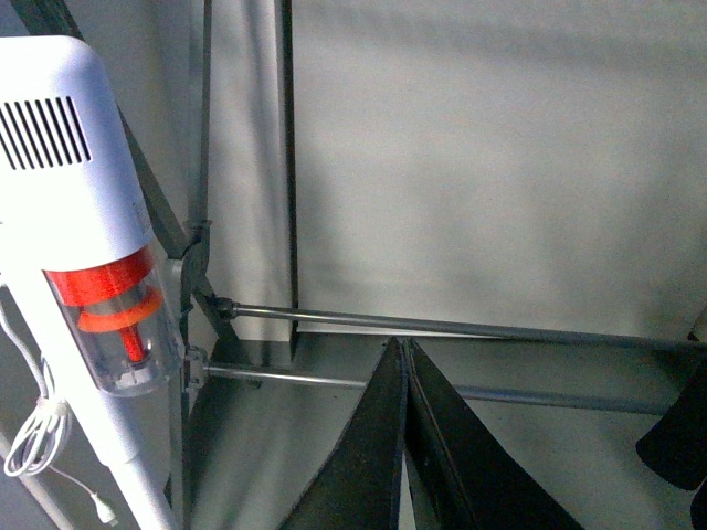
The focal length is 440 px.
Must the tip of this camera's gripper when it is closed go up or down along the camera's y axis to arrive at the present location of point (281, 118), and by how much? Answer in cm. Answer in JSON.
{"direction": "up", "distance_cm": 41.6}

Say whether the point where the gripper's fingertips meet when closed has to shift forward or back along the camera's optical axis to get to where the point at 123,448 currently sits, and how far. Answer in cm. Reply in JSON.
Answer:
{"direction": "forward", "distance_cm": 38.5}

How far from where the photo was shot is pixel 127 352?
0.43 meters

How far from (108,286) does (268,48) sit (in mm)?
850

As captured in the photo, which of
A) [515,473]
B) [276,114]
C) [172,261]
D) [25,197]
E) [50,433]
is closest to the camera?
[515,473]

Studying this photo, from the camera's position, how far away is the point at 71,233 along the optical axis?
34.0 cm

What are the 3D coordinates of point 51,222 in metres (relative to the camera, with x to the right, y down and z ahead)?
(-0.230, -0.037, 0.332)

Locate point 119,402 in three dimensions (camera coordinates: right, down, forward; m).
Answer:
(-0.247, 0.139, 0.462)

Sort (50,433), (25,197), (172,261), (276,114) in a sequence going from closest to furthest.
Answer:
1. (25,197)
2. (50,433)
3. (172,261)
4. (276,114)

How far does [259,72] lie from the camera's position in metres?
1.06

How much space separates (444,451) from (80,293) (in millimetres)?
391

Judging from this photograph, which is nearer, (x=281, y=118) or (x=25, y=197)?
(x=25, y=197)

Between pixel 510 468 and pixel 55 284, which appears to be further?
pixel 55 284

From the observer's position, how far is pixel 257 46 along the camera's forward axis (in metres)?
1.03

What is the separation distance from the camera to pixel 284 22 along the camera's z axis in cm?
106.1

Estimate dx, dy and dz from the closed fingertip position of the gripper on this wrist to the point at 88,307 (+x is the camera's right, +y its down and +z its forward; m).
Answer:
(-0.239, 0.010, 0.279)

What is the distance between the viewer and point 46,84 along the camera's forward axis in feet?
0.96

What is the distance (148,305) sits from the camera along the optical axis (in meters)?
0.42

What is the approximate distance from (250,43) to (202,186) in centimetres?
42.5

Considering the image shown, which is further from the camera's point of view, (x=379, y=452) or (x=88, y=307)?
(x=88, y=307)

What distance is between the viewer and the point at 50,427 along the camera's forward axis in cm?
45.8

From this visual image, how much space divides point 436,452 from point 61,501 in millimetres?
749

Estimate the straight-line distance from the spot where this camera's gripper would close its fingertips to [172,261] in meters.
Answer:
0.69

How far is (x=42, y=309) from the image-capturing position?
38.2 cm

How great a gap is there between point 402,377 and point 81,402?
1.549 ft

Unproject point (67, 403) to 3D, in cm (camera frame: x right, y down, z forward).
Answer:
(-30.3, 14.0, 46.3)
